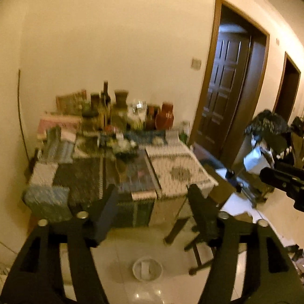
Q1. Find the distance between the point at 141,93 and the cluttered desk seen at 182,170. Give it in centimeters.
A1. I'd say 68.5 cm.

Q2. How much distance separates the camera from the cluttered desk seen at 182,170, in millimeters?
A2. It's roughly 609 mm from the lens.

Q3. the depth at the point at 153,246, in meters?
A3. 0.931 m, roughly.

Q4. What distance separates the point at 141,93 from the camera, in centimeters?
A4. 101.1 cm.

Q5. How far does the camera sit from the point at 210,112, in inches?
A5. The depth is 79.1 in.

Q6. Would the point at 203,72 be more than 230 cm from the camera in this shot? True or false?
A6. False

